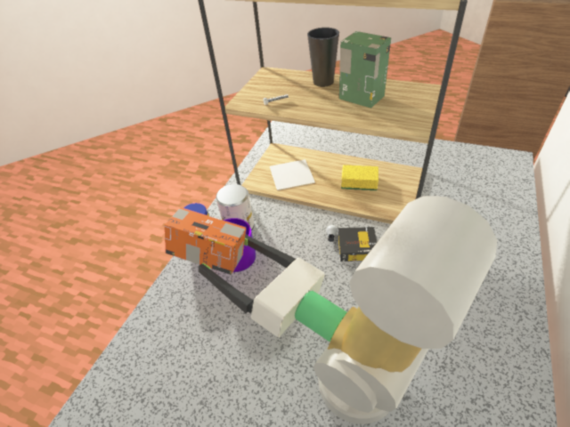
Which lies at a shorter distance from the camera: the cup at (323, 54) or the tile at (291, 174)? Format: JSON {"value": "cup"}
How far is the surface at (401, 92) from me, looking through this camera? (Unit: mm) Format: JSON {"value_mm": 851}
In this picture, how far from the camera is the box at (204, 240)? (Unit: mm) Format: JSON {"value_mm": 664}
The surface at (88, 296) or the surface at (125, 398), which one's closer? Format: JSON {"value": "surface at (125, 398)"}
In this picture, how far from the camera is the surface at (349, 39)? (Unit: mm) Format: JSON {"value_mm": 764}
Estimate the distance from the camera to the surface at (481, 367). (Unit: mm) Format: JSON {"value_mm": 662}
